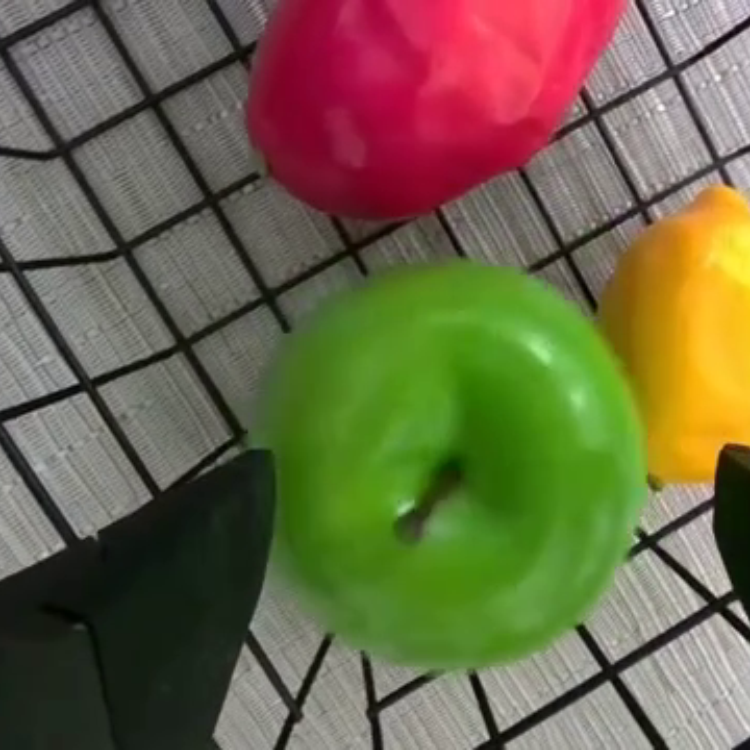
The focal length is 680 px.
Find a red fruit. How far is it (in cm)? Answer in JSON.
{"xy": [415, 94], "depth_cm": 13.1}
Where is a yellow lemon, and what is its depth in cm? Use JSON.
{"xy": [713, 357], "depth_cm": 15.5}
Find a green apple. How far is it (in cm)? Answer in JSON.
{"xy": [448, 463], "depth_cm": 12.2}
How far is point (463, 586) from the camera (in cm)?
12.1
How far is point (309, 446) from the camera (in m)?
0.117
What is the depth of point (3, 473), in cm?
17.5
